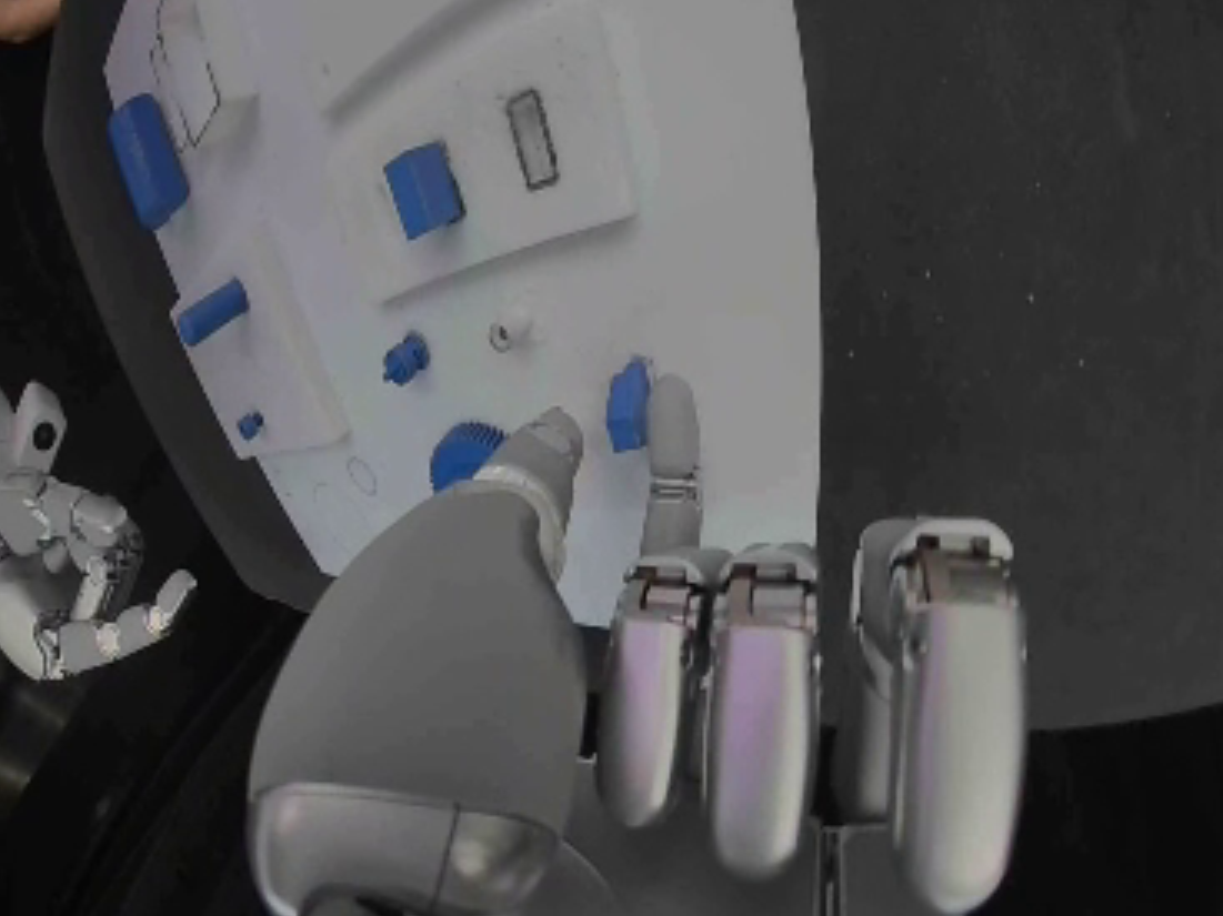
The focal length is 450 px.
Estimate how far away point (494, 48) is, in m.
0.108
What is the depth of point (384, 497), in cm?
26.1
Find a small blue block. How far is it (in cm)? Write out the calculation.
Position in the image: (424, 194)
Opposite edges: (412, 152), (436, 228)
Span in the image = √((436 − 412)² + (228 − 152)²) = 80 px
Real span ≈ 2.1 cm
Depth = focal length × real span / span in the image = 450 × 2.1 / 80 = 11.8 cm
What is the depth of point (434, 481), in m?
0.212
